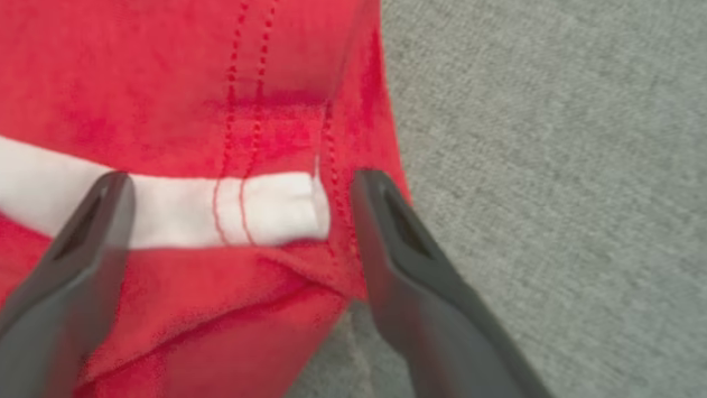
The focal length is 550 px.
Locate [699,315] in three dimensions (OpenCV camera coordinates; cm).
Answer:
(6.6, 2.2, 12.6)

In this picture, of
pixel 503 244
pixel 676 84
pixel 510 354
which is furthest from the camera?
pixel 676 84

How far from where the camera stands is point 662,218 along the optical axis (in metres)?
0.13

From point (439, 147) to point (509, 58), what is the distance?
0.095 feet

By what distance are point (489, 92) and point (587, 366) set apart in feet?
0.19

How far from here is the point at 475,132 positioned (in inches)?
4.95

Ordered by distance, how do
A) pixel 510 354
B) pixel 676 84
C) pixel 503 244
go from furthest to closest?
1. pixel 676 84
2. pixel 503 244
3. pixel 510 354

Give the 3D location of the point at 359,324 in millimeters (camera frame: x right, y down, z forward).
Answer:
(0, 23, 109)

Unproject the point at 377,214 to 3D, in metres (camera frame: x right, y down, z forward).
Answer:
(0.003, 0.002, 0.093)

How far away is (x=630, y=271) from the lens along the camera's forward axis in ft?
0.41

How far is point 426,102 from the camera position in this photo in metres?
0.12

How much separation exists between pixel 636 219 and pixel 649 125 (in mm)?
23

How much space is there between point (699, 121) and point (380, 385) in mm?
94

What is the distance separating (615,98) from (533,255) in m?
0.04

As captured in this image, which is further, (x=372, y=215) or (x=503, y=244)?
(x=503, y=244)

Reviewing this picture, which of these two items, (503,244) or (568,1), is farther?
(568,1)

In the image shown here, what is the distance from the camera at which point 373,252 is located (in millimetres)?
91

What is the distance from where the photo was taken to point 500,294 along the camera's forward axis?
0.384ft

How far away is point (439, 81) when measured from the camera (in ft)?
0.42

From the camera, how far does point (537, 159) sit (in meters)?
0.13

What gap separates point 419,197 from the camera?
119 millimetres

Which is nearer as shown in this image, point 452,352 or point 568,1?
point 452,352
